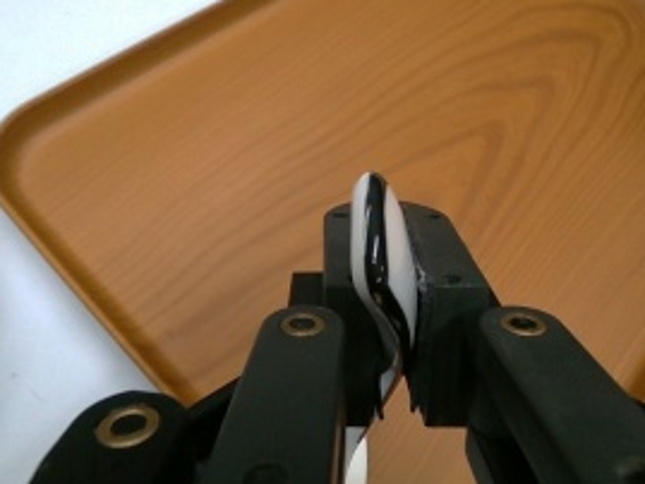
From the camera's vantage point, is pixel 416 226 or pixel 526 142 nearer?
pixel 416 226

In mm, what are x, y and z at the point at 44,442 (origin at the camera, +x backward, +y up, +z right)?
(-180, -68, -94)

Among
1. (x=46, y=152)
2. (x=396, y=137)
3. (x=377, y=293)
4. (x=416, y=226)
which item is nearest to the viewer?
(x=377, y=293)

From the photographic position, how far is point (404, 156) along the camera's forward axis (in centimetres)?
24.6

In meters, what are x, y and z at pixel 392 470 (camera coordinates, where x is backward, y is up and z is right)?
(-0.185, -0.083, 0.025)

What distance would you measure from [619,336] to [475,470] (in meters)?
0.174

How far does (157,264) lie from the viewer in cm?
21.0

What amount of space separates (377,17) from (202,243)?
6.43 inches

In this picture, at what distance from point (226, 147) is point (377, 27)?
0.114 meters

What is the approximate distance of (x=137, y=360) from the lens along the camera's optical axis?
0.183m

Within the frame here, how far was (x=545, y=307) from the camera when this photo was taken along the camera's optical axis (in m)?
0.220

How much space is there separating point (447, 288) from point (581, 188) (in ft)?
0.673

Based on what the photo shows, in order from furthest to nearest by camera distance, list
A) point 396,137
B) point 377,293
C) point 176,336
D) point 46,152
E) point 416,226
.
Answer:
point 396,137 → point 46,152 → point 176,336 → point 416,226 → point 377,293

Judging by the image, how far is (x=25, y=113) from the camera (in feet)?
0.726

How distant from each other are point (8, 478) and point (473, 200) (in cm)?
20.9

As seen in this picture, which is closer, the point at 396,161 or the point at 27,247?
the point at 27,247

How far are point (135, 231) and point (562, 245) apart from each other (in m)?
0.188

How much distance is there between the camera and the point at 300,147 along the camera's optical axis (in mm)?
242

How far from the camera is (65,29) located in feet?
0.847

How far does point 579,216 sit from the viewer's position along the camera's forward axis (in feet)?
0.805

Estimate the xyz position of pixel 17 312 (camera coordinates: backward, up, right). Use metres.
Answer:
(-0.197, -0.026, -0.112)

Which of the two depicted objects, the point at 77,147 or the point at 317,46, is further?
the point at 317,46

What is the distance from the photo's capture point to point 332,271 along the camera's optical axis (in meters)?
0.091
